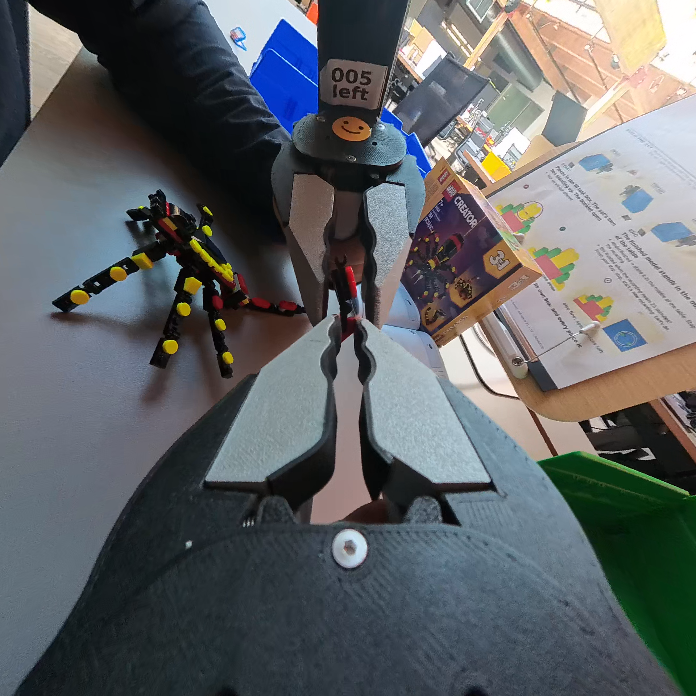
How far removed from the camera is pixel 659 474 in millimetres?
1324

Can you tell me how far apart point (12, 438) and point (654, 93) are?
7.196m

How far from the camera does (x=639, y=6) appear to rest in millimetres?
3941

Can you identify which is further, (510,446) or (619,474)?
(619,474)

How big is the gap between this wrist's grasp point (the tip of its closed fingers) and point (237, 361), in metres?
0.104

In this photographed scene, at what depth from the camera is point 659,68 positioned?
414.6cm

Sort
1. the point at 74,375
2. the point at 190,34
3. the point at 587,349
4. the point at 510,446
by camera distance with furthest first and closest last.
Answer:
the point at 587,349, the point at 190,34, the point at 74,375, the point at 510,446

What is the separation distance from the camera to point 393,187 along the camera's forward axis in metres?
0.180

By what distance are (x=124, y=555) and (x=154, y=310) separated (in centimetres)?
18.5

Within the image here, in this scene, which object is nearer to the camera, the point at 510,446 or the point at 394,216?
the point at 510,446

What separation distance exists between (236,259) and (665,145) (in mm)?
522

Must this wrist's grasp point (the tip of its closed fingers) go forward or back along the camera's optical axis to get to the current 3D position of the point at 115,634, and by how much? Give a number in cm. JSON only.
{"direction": "back", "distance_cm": 11.2}

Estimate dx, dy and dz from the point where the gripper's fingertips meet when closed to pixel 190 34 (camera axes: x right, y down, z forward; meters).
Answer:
(-0.136, -0.257, 0.100)

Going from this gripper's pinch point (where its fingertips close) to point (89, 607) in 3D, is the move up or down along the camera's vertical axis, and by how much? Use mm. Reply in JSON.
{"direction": "down", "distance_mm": 55}

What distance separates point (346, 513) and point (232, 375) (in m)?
0.124

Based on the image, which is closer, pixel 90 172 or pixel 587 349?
pixel 90 172

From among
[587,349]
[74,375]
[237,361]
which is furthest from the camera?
[587,349]

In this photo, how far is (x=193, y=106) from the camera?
0.268 m

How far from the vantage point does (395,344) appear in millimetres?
112

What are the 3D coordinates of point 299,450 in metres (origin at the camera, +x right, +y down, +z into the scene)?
(-0.012, 0.025, 0.071)

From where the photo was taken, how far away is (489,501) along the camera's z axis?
0.200 feet

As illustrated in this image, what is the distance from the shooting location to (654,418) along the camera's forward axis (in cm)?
126.6

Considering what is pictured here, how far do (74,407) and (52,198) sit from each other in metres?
0.156

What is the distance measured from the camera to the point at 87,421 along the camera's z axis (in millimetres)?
149

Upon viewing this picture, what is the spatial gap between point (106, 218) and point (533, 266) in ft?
1.257

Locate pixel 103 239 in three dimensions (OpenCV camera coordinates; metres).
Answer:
(-0.172, -0.076, 0.206)

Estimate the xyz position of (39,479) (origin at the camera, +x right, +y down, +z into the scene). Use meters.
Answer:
(-0.136, 0.058, 0.129)
